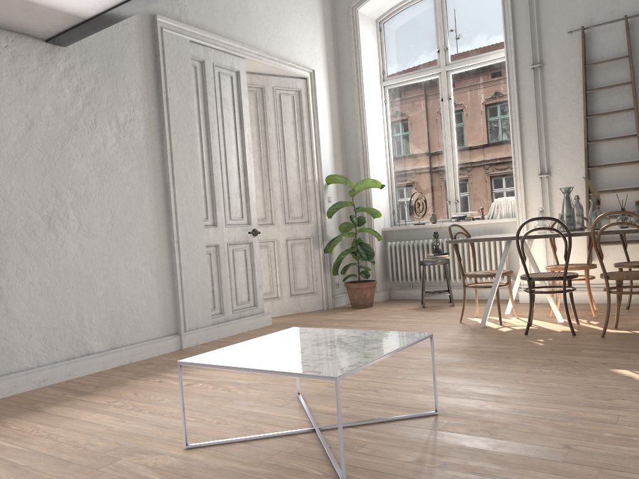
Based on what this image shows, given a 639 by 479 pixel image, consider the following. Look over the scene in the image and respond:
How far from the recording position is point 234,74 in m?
5.70

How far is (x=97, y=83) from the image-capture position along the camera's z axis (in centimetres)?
434

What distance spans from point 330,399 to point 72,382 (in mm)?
2018

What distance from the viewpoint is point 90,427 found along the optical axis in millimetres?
2863

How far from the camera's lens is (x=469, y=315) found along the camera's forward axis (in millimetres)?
5511

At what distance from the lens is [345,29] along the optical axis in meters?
7.17

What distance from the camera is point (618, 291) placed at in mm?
3990

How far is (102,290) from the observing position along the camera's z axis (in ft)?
14.0

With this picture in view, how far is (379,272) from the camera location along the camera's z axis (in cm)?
713

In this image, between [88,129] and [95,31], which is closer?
[95,31]

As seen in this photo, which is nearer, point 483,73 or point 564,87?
point 564,87

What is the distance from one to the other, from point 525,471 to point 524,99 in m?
4.84

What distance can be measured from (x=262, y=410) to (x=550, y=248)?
13.5 feet

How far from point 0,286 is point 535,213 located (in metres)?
5.03

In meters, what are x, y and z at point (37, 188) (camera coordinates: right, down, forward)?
(-1.99, -0.39, 3.90)

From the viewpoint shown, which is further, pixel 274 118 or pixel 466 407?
pixel 274 118

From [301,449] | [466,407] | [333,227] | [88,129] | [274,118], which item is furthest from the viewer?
[333,227]

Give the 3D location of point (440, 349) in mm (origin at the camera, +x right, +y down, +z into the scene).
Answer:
(888, 775, 4071)

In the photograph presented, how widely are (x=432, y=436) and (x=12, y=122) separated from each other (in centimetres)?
338

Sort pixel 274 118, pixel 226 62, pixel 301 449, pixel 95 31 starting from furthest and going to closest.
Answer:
pixel 274 118
pixel 226 62
pixel 95 31
pixel 301 449

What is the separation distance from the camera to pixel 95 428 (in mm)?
2838

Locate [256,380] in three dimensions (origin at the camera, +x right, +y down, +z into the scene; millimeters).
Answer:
(-406, 880, 3580)

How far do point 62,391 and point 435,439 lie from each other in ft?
8.37
